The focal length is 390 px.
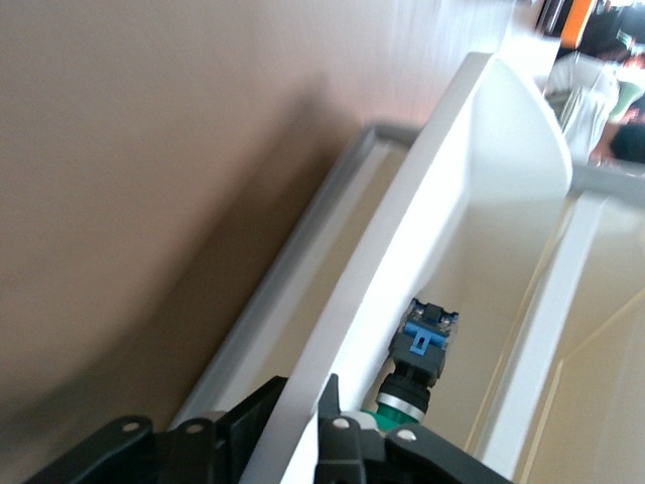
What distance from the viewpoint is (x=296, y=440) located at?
12.5 centimetres

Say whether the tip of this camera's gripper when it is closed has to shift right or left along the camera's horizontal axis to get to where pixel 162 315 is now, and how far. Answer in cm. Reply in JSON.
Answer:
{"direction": "left", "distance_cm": 6.3}

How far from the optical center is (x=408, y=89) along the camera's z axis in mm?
318

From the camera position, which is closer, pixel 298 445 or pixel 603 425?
pixel 298 445

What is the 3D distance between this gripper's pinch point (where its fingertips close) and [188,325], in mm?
69

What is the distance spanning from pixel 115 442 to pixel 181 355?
10.1 centimetres

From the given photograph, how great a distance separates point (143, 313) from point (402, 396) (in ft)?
0.469

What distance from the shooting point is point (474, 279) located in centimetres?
33.6

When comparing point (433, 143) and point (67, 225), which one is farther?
point (433, 143)

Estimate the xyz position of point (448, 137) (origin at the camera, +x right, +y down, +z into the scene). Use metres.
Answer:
(0.053, -0.047, 0.168)

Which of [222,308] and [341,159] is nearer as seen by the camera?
[222,308]

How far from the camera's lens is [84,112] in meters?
0.117

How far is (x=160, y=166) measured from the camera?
0.480ft

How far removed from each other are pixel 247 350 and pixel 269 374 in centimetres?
1.7

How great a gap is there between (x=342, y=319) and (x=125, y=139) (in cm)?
9.7

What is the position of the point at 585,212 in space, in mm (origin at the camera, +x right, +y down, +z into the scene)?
(151, -20, 226)

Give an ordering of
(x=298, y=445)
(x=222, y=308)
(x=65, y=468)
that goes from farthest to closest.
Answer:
(x=222, y=308)
(x=298, y=445)
(x=65, y=468)

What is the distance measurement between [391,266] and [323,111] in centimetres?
9.8

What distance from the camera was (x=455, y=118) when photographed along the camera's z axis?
6.71 inches

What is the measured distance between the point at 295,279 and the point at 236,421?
4.37 inches

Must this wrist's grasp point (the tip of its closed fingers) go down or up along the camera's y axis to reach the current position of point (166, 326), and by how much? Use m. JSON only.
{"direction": "up", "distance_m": 0.025}

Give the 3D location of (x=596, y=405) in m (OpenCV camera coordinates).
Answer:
(0.195, 0.115, 0.279)

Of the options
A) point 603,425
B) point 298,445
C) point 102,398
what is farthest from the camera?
point 603,425

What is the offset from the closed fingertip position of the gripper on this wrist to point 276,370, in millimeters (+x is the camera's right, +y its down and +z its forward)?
(-16, 4, 44)

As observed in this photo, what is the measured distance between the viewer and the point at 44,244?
0.398 feet

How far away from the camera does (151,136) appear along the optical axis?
139 millimetres

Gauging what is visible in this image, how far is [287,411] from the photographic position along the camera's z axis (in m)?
0.130
